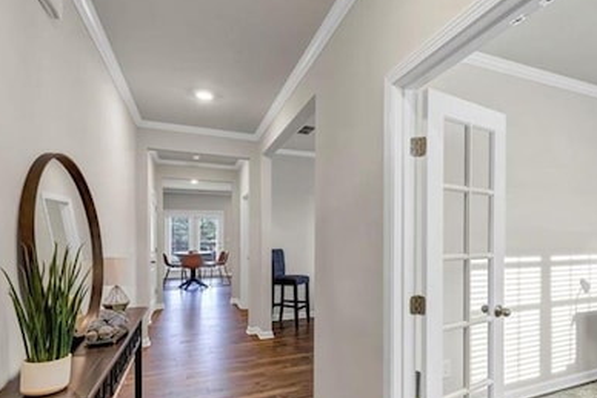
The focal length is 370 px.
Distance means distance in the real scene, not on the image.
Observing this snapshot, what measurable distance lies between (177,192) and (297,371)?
8.98 meters

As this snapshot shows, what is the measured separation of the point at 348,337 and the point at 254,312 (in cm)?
325

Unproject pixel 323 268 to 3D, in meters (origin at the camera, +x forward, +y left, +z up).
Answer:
(2.53, -0.20, -0.49)

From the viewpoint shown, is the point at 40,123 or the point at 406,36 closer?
the point at 406,36

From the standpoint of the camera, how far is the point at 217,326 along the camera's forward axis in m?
5.54

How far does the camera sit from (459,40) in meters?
1.24

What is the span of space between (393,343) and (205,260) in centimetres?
1013

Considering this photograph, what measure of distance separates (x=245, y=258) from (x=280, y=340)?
232 centimetres

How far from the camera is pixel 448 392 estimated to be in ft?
5.73

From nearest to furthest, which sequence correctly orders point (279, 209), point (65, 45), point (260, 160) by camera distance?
point (65, 45)
point (260, 160)
point (279, 209)

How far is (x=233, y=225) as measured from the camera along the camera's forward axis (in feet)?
29.7

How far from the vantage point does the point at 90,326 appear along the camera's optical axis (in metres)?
1.97

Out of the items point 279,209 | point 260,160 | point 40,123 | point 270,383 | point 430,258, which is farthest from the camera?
point 279,209

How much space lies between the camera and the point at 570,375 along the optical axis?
270 centimetres

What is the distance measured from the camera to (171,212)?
38.0 feet

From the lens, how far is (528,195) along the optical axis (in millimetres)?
2709

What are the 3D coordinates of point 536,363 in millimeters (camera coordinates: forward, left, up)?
(2619, -1958, -1356)

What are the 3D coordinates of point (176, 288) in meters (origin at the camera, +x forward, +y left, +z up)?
(9.99, 3.04, -2.38)

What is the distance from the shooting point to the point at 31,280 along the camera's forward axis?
1.38m

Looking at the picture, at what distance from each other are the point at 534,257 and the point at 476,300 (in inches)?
43.7

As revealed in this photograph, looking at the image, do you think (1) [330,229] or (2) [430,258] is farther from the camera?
(1) [330,229]

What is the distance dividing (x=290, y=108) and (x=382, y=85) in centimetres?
187

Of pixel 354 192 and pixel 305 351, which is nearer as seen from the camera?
pixel 354 192
